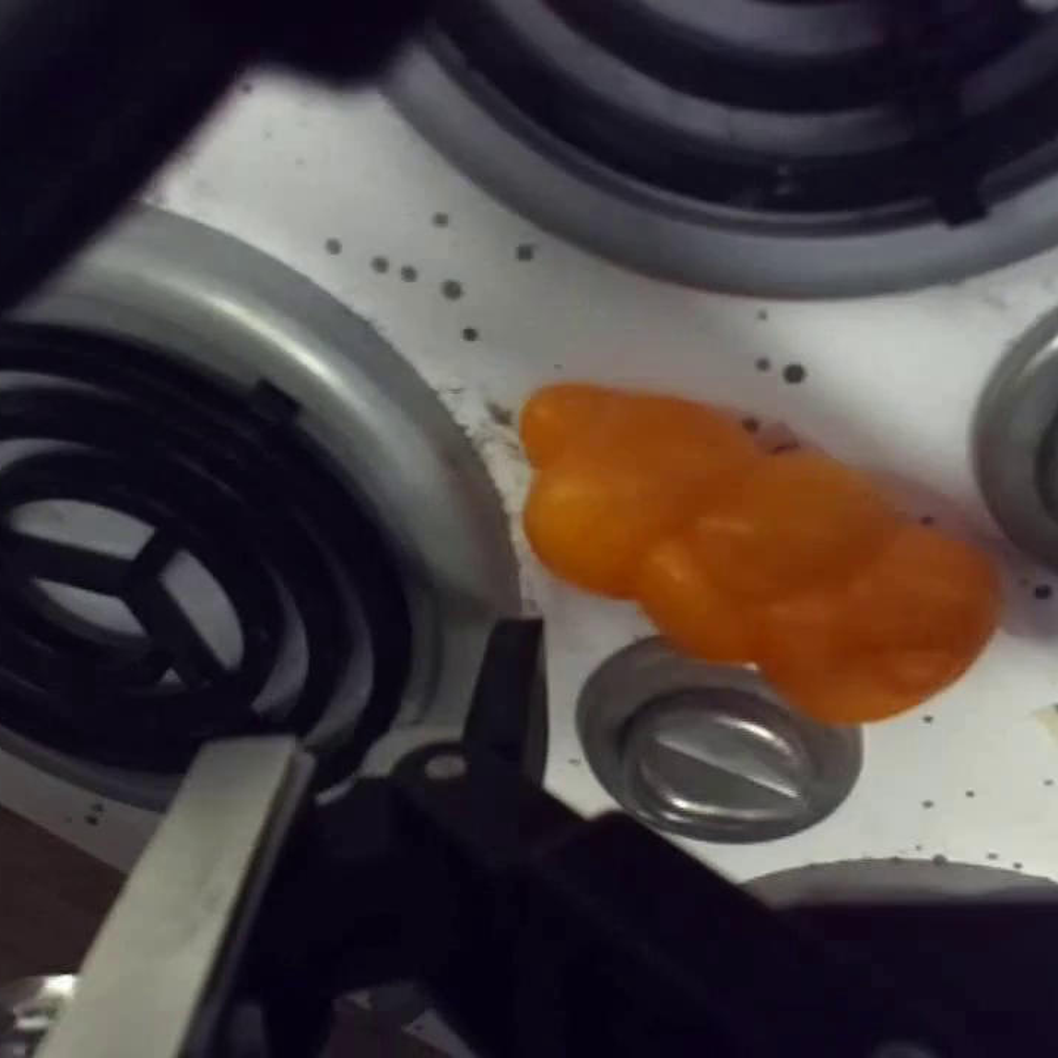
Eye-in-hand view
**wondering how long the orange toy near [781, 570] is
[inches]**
3.0 in.

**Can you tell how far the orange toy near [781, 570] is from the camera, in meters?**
0.155 m.

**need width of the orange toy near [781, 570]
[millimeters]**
35 mm.

